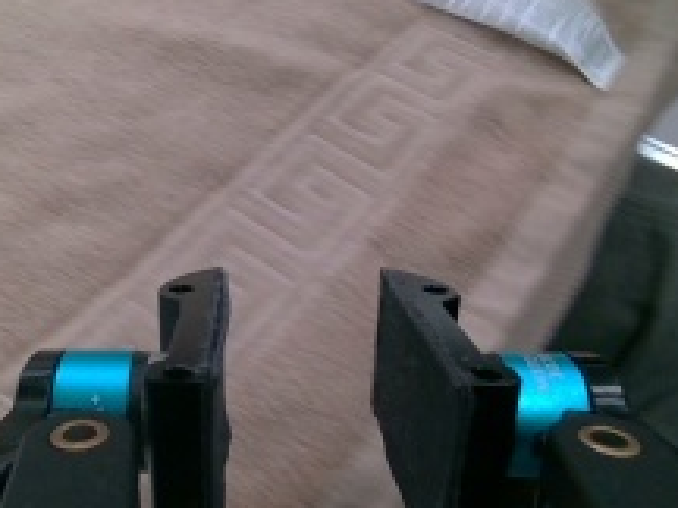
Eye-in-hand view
| the point at (481, 101) range from camera (centimetres) | 29.2 |
| distance camera to the point at (538, 302) (centimetres) | 22.5 |
| camera-to-point at (98, 484) distance (centimetres) | 5.9 |
| the point at (441, 315) camera range (centimetres) | 9.7 |
| closer to camera (the point at (164, 277) vs the point at (597, 192)) | point at (164, 277) |
